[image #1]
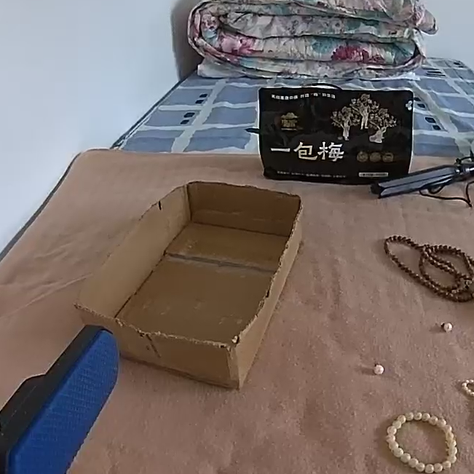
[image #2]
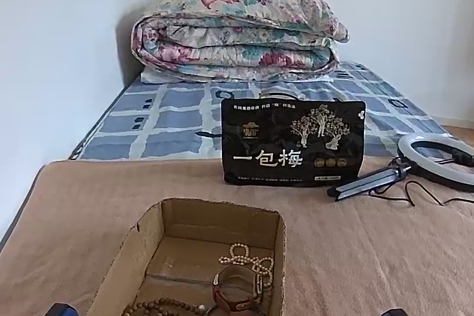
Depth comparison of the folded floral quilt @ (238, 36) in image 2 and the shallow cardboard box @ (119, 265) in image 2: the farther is the folded floral quilt.
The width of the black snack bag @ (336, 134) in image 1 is 6 inches.
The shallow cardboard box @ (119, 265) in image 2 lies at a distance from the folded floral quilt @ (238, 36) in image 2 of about 39 inches.
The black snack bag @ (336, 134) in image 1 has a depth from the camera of 27 inches.
